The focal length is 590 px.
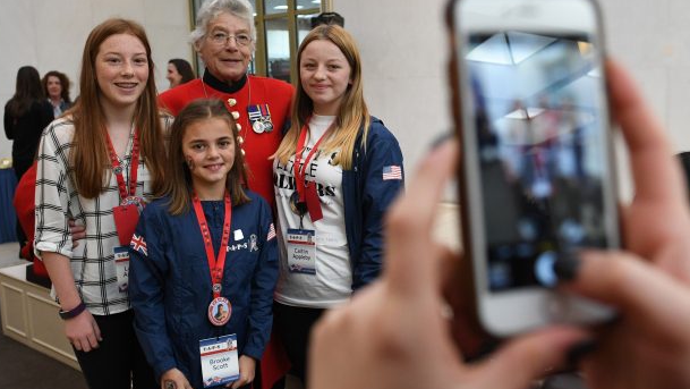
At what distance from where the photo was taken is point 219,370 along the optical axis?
2.15 meters

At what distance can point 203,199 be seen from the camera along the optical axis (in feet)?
7.31

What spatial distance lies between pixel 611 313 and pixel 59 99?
8411mm

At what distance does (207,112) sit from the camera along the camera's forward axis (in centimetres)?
219

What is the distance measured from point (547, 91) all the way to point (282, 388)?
2.21 metres

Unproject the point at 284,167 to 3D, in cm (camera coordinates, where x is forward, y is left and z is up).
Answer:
(231, 23, 11)

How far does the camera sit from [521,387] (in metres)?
0.47

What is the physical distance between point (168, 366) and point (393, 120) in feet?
17.0

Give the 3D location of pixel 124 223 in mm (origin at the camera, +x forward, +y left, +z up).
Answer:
(2095, 782, -104)

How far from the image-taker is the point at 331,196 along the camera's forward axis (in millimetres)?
2217

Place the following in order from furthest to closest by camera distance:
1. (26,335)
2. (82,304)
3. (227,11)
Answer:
(26,335)
(227,11)
(82,304)

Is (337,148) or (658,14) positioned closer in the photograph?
(337,148)

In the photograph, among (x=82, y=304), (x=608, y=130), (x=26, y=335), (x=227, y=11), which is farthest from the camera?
(x=26, y=335)

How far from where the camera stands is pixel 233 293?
218 cm

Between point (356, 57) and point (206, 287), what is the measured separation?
1.05 m

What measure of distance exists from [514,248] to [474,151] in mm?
103

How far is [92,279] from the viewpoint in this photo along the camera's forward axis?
2095 mm

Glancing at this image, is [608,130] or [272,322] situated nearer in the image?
[608,130]

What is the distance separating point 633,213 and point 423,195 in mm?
238

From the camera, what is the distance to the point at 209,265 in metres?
2.13

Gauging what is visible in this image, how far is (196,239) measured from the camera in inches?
83.6

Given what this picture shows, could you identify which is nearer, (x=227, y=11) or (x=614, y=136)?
(x=614, y=136)

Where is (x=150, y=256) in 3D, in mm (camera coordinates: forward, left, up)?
(2079, 684, -219)
